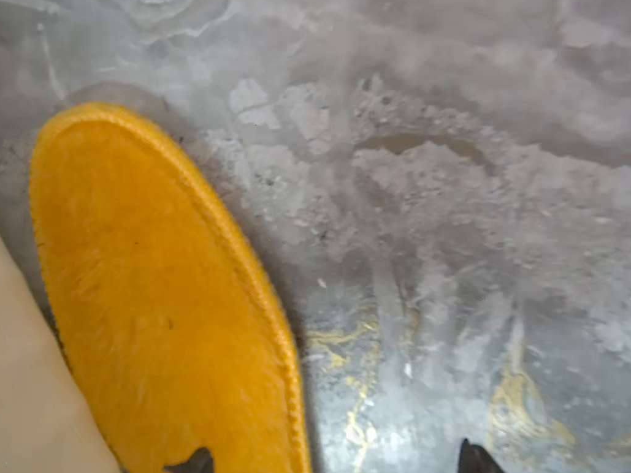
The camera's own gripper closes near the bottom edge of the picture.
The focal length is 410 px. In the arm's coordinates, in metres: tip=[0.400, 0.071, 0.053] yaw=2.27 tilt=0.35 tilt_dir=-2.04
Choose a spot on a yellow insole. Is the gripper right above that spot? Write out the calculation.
Yellow insole: pixel (179, 347)
Spot straight below the gripper: (362, 385)
Error right in the image ≈ -0.058 m
Error up in the image ≈ 0.011 m
Image right, in the arm's axes = (cos(yaw), sin(yaw)) = (cos(2.27), sin(2.27)) = (-0.644, 0.765)
Image up, in the arm's axes = (-sin(yaw), cos(yaw)) = (-0.765, -0.644)
Move = error right × image right + error up × image up = -0.058 × (-0.644, 0.765) + 0.011 × (-0.765, -0.644) = (0.029, -0.051) m
Target = tip + move = (0.400, 0.071) + (0.029, -0.051) = (0.429, 0.020) m
Distance to move = √(0.029² + (-0.051)²) = 0.059 m
Lined up (within 0.02 m)? 0.059 ≥ 0.02, so no
